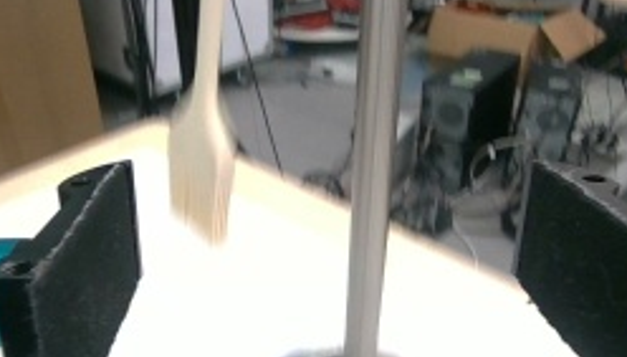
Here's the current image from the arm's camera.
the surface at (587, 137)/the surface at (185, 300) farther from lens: surface at (587, 137)
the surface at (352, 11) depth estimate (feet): 9.6
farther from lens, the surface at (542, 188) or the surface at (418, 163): surface at (418, 163)
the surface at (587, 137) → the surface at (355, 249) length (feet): 6.1
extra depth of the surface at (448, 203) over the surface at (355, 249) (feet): 4.8
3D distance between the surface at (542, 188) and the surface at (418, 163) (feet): 5.7
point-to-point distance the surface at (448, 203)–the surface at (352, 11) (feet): 5.0
